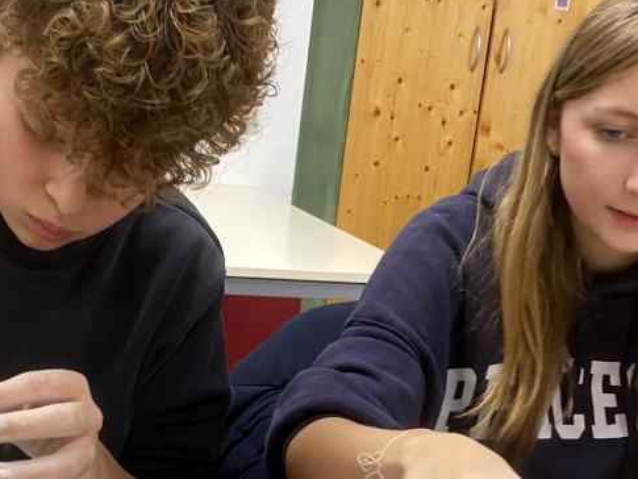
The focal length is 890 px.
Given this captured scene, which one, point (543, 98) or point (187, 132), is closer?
point (187, 132)

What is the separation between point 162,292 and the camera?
119 cm

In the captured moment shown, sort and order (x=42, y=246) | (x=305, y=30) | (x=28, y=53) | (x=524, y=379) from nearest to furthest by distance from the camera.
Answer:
(x=28, y=53), (x=42, y=246), (x=524, y=379), (x=305, y=30)

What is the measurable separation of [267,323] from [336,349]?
1.68 metres

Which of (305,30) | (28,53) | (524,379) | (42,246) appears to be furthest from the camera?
(305,30)

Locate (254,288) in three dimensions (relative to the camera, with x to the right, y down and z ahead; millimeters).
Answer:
(-151, 115, 2045)

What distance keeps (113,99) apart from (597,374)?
36.6 inches

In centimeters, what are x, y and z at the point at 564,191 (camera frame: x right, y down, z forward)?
(36, -7, 139)

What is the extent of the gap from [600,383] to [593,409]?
4 centimetres

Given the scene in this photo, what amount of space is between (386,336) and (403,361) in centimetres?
4

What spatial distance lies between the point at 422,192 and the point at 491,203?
265 centimetres

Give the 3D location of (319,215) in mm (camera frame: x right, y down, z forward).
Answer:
(-7, -100, 3814)

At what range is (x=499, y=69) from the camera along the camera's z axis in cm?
409

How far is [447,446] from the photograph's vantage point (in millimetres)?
846

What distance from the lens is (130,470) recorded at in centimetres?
122

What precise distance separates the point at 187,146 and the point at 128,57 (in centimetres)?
12

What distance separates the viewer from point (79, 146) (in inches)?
33.0

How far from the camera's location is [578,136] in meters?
1.35

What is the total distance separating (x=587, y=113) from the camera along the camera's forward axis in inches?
52.7

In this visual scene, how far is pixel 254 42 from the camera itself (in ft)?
2.98

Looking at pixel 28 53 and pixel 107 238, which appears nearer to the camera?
pixel 28 53

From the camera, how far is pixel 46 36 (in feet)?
2.67
